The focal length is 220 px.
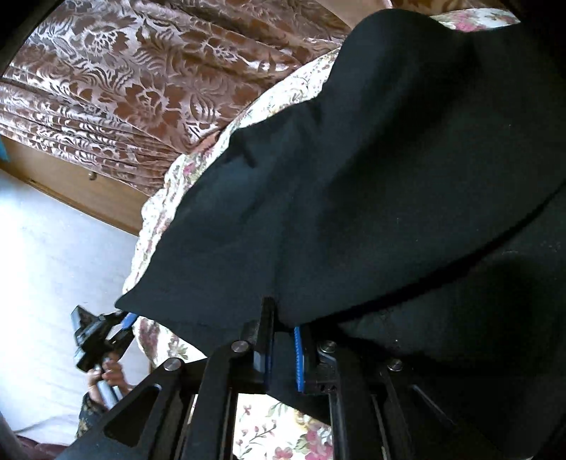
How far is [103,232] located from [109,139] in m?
1.20

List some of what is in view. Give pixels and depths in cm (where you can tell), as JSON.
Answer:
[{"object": "brown patterned curtain", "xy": [123, 81]}, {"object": "black pants", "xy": [371, 183], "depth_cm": 10.7}, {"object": "wooden baseboard", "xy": [71, 188]}]

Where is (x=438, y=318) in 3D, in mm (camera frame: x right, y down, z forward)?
(66, 31, 70)

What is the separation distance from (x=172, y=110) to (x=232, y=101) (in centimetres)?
15.2

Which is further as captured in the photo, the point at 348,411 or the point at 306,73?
the point at 306,73

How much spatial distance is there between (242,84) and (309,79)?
0.695ft

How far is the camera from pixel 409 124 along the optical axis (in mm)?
97

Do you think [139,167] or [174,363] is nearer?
[174,363]

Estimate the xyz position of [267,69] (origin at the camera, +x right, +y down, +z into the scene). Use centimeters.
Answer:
(-2.8, -37.7, 35.5)

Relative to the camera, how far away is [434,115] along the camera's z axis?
88mm

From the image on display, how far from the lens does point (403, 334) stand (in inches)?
3.08

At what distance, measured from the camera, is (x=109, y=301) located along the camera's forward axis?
1.21 metres

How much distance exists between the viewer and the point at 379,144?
0.350 feet

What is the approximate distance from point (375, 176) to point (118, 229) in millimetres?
1920

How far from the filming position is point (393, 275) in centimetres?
8.5

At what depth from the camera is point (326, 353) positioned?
0.231ft

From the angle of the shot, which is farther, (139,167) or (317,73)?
(139,167)

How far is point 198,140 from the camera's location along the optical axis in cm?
47.5
